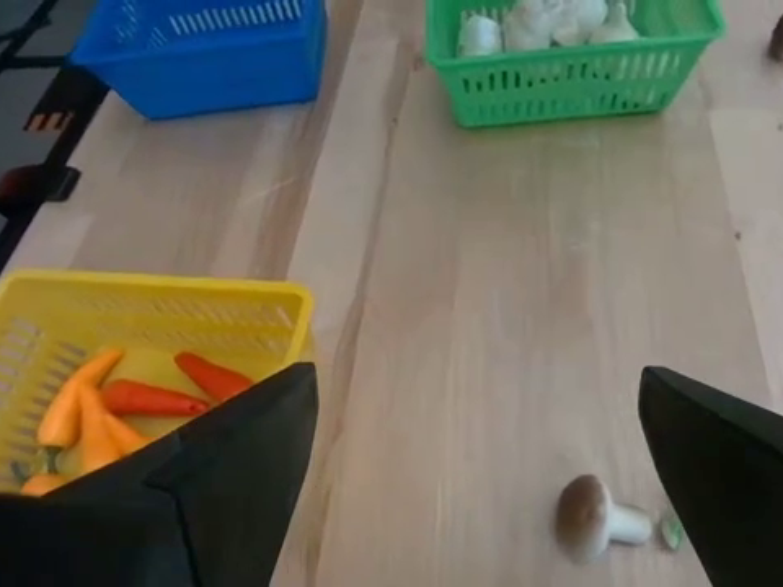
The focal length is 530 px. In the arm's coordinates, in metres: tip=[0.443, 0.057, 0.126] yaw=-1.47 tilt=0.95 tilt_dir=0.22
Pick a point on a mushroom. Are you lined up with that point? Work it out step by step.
Mushroom: pixel (592, 520)
Going straight down, the gripper lands at: (510, 511)
Offset right in the picture ≈ 0.030 m
Offset up in the picture ≈ -0.009 m
Picture right, in the arm's axes = (cos(yaw), sin(yaw)) = (cos(-1.47), sin(-1.47)) = (0.101, -0.995)
Picture up, in the arm's axes = (-sin(yaw), cos(yaw)) = (0.995, 0.101)
Move = offset right * picture right + offset up * picture up = 0.030 * (0.101, -0.995) + (-0.009) * (0.995, 0.101) = (-0.006, -0.031) m
Target = tip + move = (0.443, 0.057) + (-0.006, -0.031) = (0.437, 0.026) m
Distance to move = sqrt((-0.006)^2 + (-0.031)^2) = 0.032 m
Lined up (within 0.02 m)? 0.032 >= 0.02, so no
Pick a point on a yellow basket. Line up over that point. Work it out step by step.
Yellow basket: pixel (57, 315)
Going straight down, the gripper lands at: (510, 511)
Offset right in the picture ≈ -0.206 m
Offset up in the picture ≈ 0.083 m
Picture right, in the arm's axes = (cos(yaw), sin(yaw)) = (cos(-1.47), sin(-1.47)) = (0.101, -0.995)
Picture up, in the arm's axes = (-sin(yaw), cos(yaw)) = (0.995, 0.101)
Move = offset right * picture right + offset up * picture up = -0.206 * (0.101, -0.995) + 0.083 * (0.995, 0.101) = (0.062, 0.213) m
Target = tip + move = (0.443, 0.057) + (0.062, 0.213) = (0.505, 0.270) m
Distance to move = sqrt(0.062^2 + 0.213^2) = 0.222 m
Already lined up (within 0.02 m)? 0.222 >= 0.02, so no
